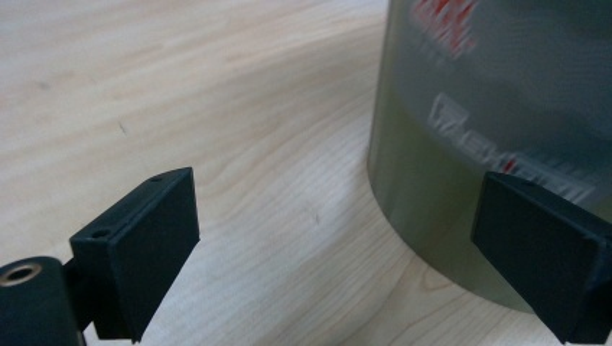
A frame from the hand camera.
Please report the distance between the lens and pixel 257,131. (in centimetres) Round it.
approx. 21 cm
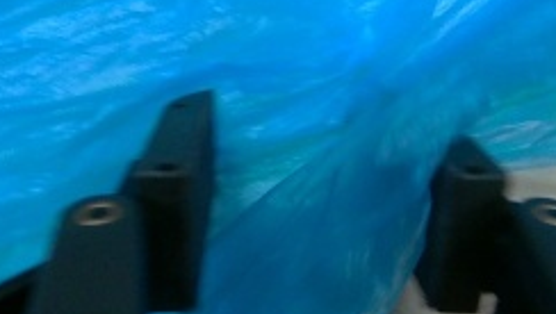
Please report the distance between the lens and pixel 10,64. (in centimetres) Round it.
approx. 11 cm
